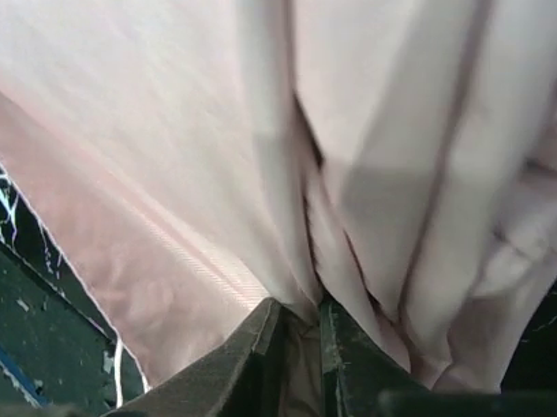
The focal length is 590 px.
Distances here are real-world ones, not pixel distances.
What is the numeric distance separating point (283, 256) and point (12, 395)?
0.265 meters

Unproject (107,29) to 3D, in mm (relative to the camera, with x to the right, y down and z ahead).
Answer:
(-39, -42, 144)

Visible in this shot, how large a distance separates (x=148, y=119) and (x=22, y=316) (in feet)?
0.662

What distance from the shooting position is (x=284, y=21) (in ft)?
0.382

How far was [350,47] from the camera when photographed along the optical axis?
0.110 metres

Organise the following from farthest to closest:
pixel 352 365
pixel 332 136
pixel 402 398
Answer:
pixel 332 136 → pixel 352 365 → pixel 402 398

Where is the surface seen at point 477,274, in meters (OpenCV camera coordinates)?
(0.038, 0.013, 0.111)

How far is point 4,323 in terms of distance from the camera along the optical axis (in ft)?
1.062

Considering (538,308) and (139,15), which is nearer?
(538,308)

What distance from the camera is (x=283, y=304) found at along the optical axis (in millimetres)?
136

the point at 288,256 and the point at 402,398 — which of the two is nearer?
the point at 402,398

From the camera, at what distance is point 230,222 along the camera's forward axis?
138 millimetres

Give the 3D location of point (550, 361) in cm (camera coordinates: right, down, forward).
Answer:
(5.6, 3.1, 11.5)

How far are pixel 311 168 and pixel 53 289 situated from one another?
0.189m

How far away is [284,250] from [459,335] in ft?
0.137

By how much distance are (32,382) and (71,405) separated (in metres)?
0.044

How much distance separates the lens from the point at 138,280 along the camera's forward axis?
174 millimetres

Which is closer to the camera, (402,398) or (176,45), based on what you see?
(402,398)

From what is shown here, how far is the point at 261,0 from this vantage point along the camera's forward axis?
0.378 ft

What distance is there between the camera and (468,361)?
122 millimetres

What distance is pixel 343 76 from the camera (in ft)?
0.370

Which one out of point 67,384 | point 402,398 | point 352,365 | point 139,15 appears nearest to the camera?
point 402,398

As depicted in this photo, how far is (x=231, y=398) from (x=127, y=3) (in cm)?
9.6
